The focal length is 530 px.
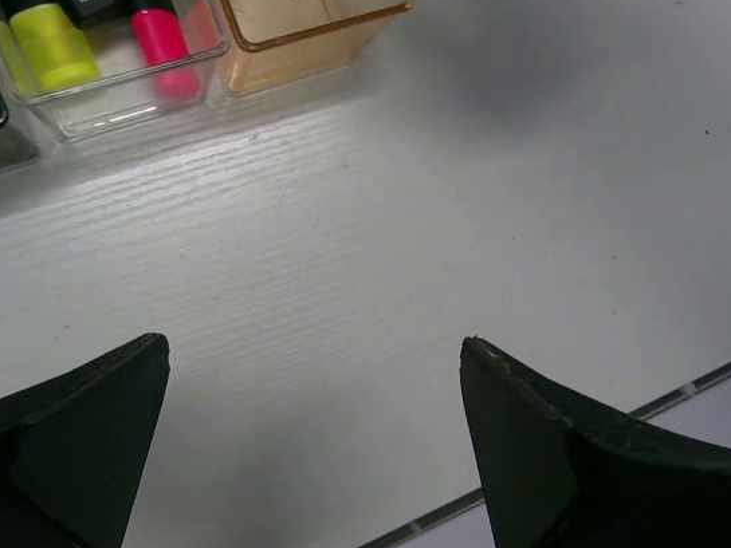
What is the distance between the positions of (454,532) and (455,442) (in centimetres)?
5.1

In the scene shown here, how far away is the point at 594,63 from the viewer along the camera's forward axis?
0.34m

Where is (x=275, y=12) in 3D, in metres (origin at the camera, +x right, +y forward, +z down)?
(-0.046, 0.270, -0.134)

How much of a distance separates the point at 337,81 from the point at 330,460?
0.665 ft

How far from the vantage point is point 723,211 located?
1.247 feet

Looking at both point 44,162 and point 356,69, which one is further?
point 356,69

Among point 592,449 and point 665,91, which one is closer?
point 592,449

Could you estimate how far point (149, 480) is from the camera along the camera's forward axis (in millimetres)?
247

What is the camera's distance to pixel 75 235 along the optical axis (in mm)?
236

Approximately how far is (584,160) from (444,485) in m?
0.22

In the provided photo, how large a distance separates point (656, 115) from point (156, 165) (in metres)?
0.32

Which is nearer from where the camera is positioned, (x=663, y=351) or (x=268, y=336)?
(x=268, y=336)

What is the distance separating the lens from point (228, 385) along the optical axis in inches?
10.25

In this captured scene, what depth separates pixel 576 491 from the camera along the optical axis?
0.08m

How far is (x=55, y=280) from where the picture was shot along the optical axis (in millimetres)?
233

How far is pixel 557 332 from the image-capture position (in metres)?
0.33

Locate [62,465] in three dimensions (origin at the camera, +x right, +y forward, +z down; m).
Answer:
(-0.054, 0.090, 0.034)
